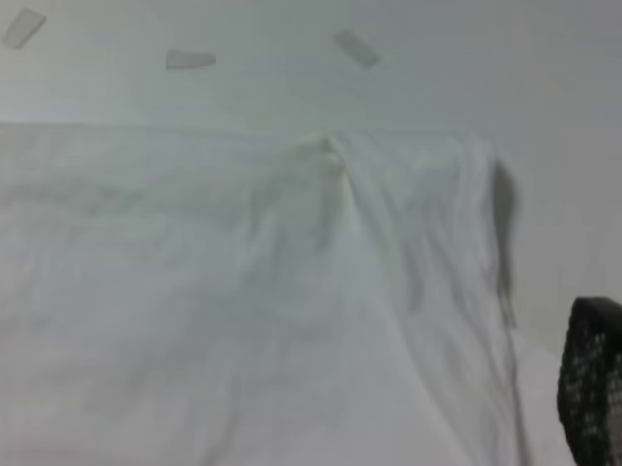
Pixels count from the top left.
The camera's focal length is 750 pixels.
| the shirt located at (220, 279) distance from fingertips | 28.8 centimeters. |
